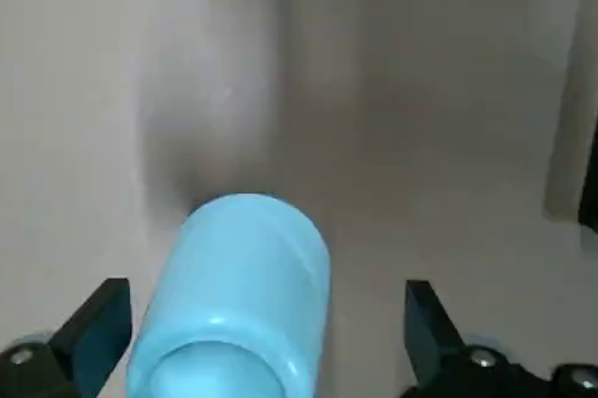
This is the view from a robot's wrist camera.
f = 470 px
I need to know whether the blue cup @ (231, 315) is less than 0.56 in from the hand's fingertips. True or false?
false
